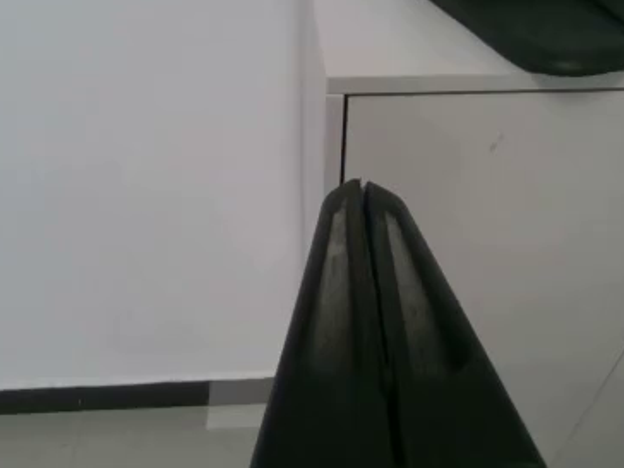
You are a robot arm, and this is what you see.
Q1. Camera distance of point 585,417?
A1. 531 mm

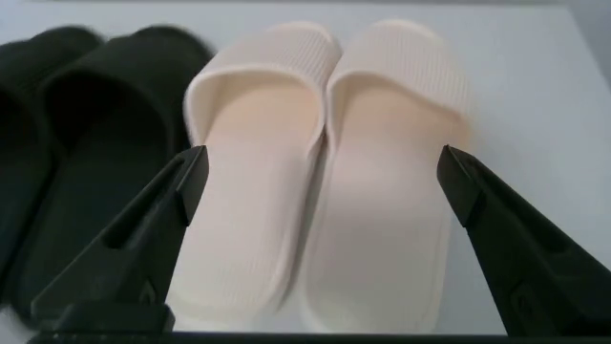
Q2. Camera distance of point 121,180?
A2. 276 mm

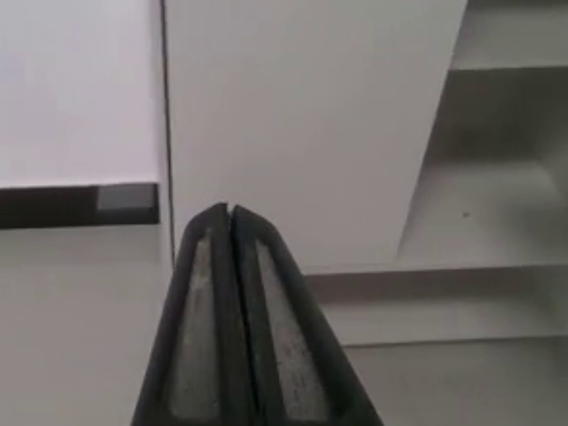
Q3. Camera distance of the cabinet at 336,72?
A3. 565 mm

